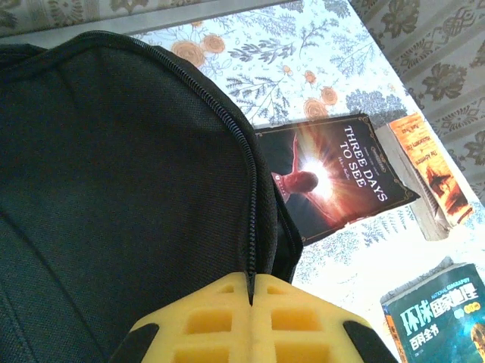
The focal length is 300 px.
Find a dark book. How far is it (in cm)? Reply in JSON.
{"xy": [336, 178], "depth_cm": 36.5}
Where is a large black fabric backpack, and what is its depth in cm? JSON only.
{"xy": [139, 197], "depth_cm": 20.4}
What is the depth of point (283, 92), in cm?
39.1
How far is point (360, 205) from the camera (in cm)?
35.9
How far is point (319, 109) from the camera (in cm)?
40.8
